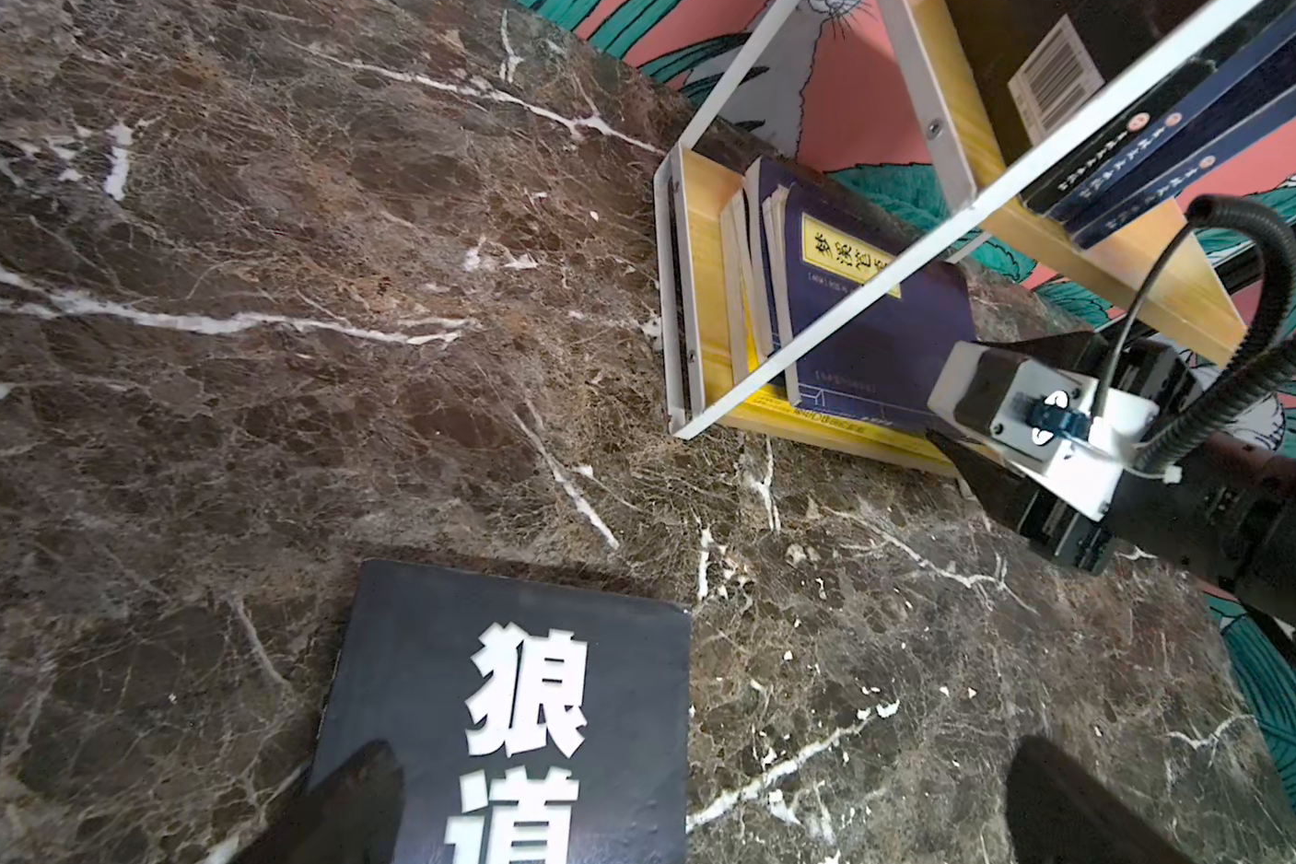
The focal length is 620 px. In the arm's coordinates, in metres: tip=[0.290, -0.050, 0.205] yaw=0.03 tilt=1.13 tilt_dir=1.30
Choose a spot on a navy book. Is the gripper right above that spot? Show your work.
Navy book: pixel (518, 686)
Going straight down, the gripper lands at: (426, 819)
Offset right in the picture ≈ 0.025 m
Offset up in the picture ≈ 0.044 m
Picture right, in the arm's axes = (cos(yaw), sin(yaw)) = (cos(0.03), sin(0.03)) = (1.000, 0.030)
Picture up, in the arm's axes = (-sin(yaw), cos(yaw)) = (-0.030, 1.000)
Move = offset right × picture right + offset up × picture up = 0.025 × (1.000, 0.030) + 0.044 × (-0.030, 1.000) = (0.024, 0.045) m
Goal = tip + move = (0.290, -0.050) + (0.024, 0.045) = (0.314, -0.005) m
Length of the move = √(0.024² + 0.045²) = 0.051 m
Lined up (within 0.02 m)? 0.051 ≥ 0.02, so no
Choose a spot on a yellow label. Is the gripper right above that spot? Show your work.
Yellow label: pixel (837, 253)
Going straight down, the gripper lands at: (426, 819)
Offset right in the picture ≈ 0.168 m
Offset up in the picture ≈ 0.286 m
Picture right, in the arm's axes = (cos(yaw), sin(yaw)) = (cos(0.03), sin(0.03)) = (1.000, 0.030)
Picture up, in the arm's axes = (-sin(yaw), cos(yaw)) = (-0.030, 1.000)
Move = offset right × picture right + offset up × picture up = 0.168 × (1.000, 0.030) + 0.286 × (-0.030, 1.000) = (0.159, 0.291) m
Goal = tip + move = (0.290, -0.050) + (0.159, 0.291) = (0.449, 0.241) m
Length of the move = √(0.159² + 0.291²) = 0.332 m
Lined up (within 0.02 m)? 0.332 ≥ 0.02, so no
